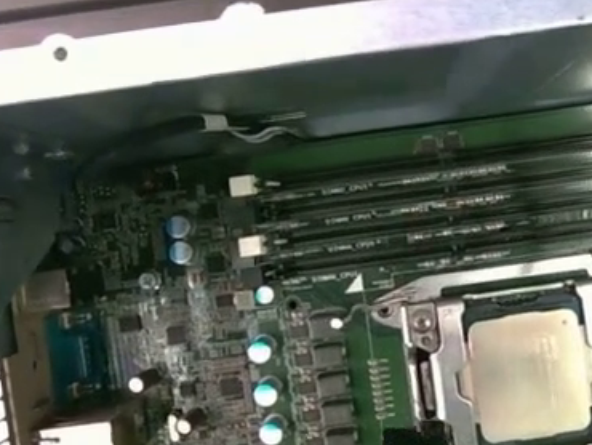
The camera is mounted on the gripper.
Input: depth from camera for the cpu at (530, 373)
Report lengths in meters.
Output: 0.211 m.
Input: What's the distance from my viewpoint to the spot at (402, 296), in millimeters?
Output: 220 mm.
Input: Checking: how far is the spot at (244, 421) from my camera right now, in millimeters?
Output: 232 mm.
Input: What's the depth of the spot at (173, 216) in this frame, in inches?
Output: 8.9 in.
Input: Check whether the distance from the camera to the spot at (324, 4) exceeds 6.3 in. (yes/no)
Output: No.
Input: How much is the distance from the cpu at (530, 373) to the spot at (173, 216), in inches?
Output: 5.3 in.
